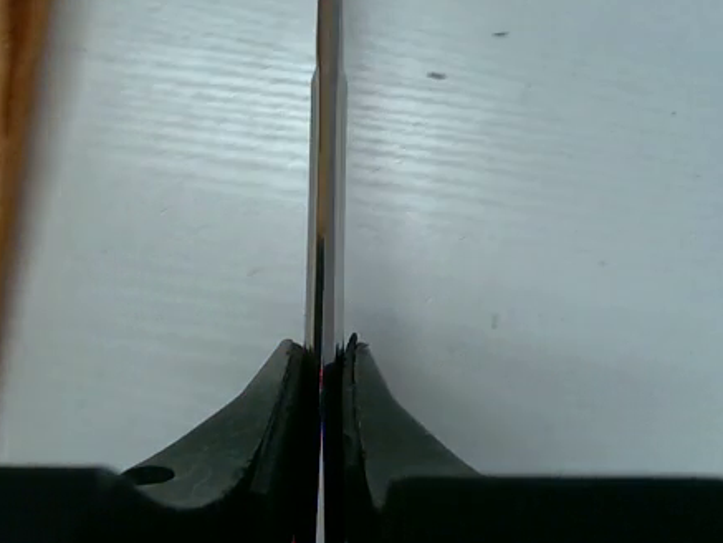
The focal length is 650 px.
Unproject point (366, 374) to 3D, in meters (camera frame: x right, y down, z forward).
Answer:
(0.001, 0.019, 0.122)

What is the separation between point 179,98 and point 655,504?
0.593 ft

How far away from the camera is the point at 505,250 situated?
0.190 metres

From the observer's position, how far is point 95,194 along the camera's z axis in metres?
0.189

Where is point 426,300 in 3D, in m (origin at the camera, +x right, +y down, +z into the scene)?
(0.019, 0.009, 0.190)

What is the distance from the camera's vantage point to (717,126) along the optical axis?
0.624ft

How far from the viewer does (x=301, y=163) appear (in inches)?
7.46

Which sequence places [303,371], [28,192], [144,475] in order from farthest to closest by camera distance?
[28,192]
[303,371]
[144,475]

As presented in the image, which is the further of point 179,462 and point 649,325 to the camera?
point 649,325

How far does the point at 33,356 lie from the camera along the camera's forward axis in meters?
0.189

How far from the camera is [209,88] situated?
18.9 cm

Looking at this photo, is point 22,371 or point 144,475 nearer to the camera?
point 144,475

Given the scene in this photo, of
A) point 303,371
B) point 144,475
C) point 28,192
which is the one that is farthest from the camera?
point 28,192

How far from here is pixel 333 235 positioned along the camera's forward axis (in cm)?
19.0

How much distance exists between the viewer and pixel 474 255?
19.0cm

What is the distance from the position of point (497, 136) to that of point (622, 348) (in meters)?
0.072

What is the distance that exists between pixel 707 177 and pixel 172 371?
16.7cm

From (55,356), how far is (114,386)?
0.020m

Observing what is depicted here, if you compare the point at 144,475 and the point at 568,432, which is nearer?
the point at 144,475

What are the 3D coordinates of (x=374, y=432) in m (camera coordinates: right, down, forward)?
(0.002, 0.023, 0.093)

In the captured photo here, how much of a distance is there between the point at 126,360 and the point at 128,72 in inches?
3.32

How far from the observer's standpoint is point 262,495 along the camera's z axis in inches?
2.73

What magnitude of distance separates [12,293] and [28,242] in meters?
0.016
